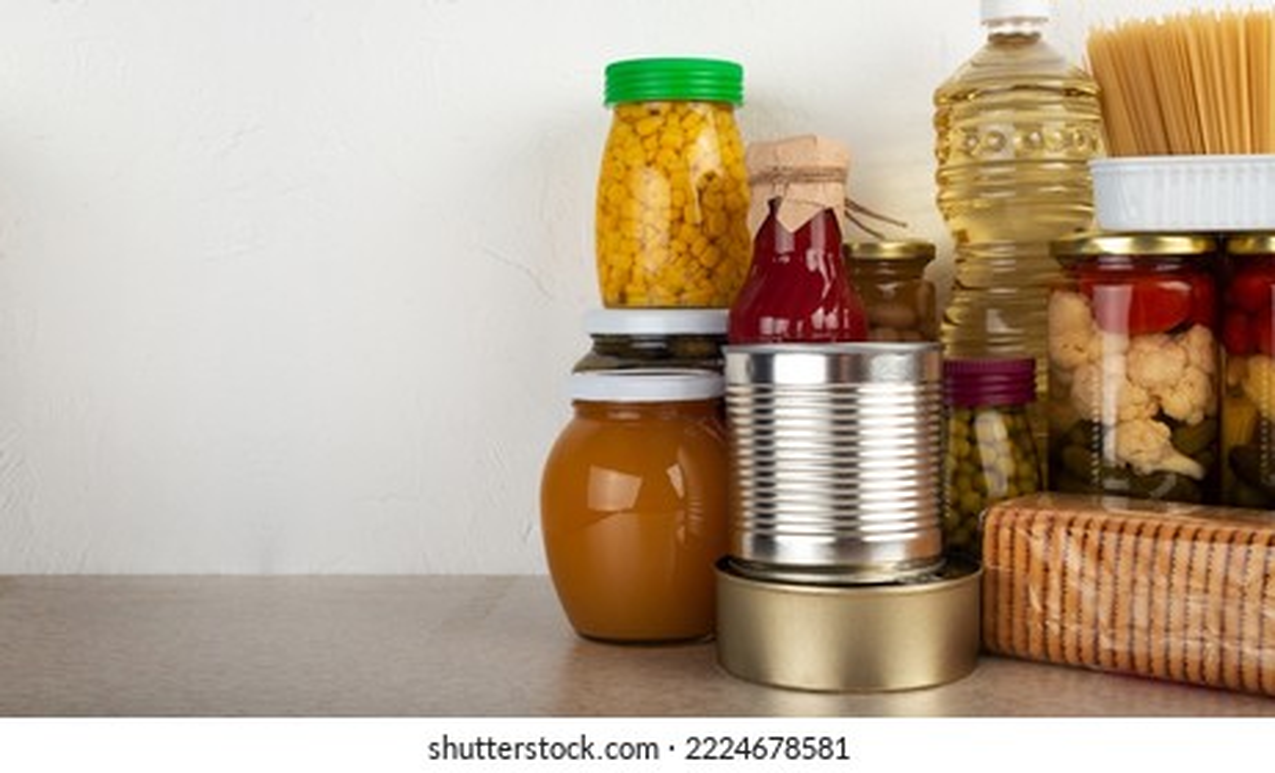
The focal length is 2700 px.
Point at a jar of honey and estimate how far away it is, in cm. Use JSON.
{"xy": [638, 503], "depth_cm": 113.2}
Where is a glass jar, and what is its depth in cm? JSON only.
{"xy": [1135, 368], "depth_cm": 112.3}
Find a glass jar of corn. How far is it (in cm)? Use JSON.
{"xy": [671, 186], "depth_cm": 119.0}
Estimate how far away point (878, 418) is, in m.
1.073
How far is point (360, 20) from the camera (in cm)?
130.0
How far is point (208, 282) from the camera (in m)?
1.308
